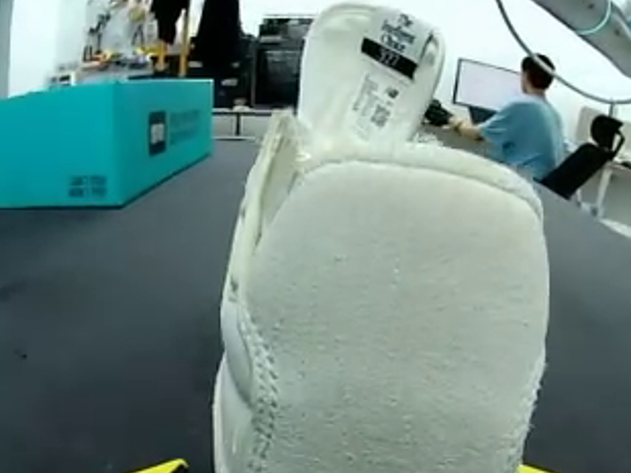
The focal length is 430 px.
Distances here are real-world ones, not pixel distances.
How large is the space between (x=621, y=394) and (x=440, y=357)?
20.6cm

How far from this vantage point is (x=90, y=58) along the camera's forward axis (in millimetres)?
3019

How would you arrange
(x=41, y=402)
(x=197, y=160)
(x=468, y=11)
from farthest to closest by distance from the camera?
(x=468, y=11)
(x=197, y=160)
(x=41, y=402)

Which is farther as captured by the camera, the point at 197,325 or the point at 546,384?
the point at 197,325

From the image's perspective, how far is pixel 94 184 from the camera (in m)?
0.43

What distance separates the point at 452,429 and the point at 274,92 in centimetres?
282.3

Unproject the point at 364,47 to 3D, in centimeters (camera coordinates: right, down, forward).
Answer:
(2.0, -8.6, 18.2)

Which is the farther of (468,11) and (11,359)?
(468,11)

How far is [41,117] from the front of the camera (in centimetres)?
40.2

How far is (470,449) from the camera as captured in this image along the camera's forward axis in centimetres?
5.8

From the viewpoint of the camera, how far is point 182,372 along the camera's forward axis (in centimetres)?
19.2

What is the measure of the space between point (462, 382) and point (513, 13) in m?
3.46

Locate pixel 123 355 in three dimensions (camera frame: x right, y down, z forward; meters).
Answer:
(-0.099, 0.057, 0.199)

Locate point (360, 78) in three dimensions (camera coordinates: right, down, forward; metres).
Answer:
(0.019, -0.071, 0.183)

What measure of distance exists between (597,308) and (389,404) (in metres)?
0.31

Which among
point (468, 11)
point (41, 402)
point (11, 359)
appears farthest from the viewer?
point (468, 11)

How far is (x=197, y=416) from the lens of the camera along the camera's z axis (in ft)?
0.54

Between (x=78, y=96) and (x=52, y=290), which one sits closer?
(x=52, y=290)

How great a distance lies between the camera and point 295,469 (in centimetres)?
6.0

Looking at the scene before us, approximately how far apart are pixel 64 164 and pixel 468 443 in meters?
0.49

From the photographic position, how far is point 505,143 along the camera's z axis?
80.07 inches

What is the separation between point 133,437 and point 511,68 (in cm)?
336.0

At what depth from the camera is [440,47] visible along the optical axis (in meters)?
0.17
